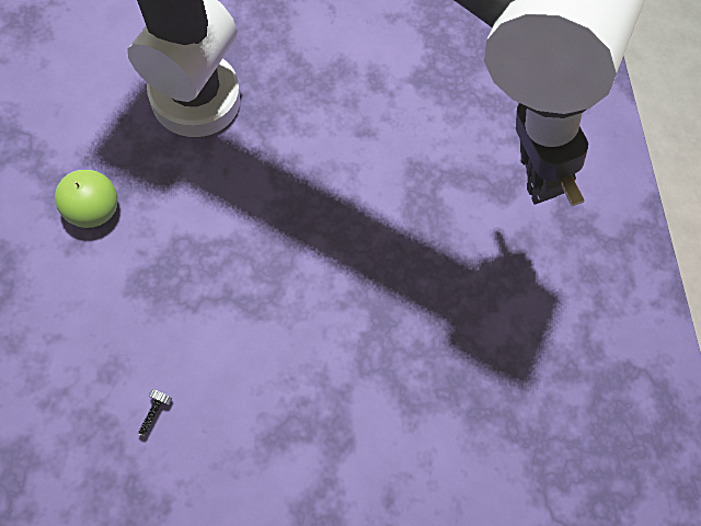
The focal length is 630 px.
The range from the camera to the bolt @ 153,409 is 66.4 centimetres.
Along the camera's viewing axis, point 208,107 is 77.5 centimetres out.
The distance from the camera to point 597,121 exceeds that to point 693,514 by 17.1 centimetres.
